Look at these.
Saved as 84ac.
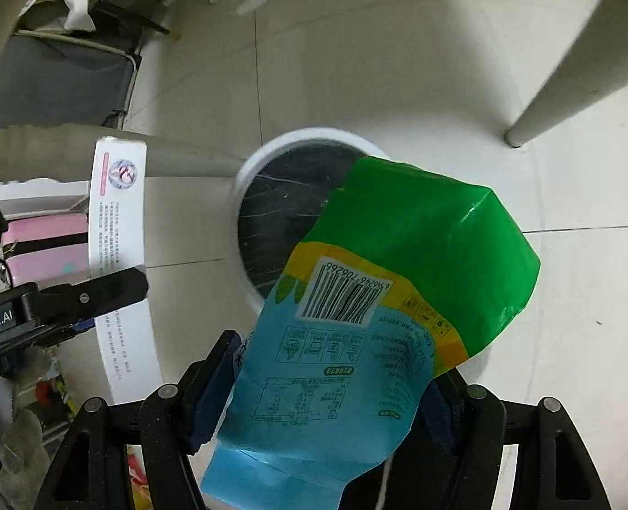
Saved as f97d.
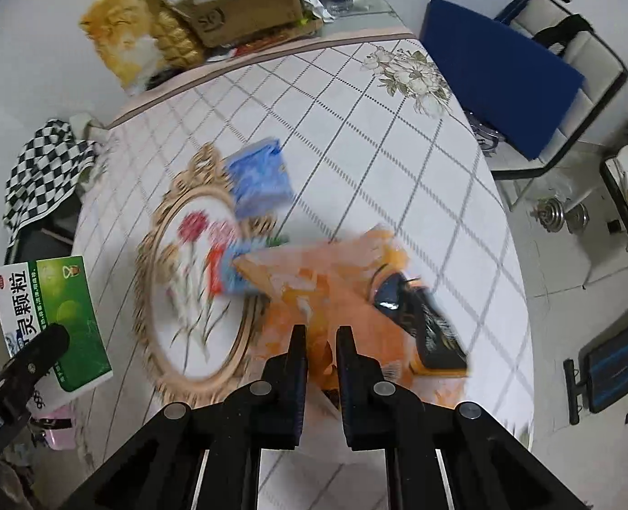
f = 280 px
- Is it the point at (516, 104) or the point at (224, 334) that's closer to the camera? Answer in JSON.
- {"value": "point at (224, 334)"}
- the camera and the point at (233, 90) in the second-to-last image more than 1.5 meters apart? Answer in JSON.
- {"value": false}
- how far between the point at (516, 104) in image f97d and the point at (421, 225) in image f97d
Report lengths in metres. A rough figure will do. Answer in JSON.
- {"value_m": 0.57}
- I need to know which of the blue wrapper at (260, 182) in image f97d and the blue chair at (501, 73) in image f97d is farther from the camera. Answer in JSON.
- {"value": "blue chair"}
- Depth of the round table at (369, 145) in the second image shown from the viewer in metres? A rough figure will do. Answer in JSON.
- {"value_m": 0.31}
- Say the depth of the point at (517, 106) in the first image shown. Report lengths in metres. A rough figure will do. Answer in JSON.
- {"value_m": 0.38}
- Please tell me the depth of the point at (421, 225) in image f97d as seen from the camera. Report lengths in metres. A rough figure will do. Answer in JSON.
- {"value_m": 0.27}
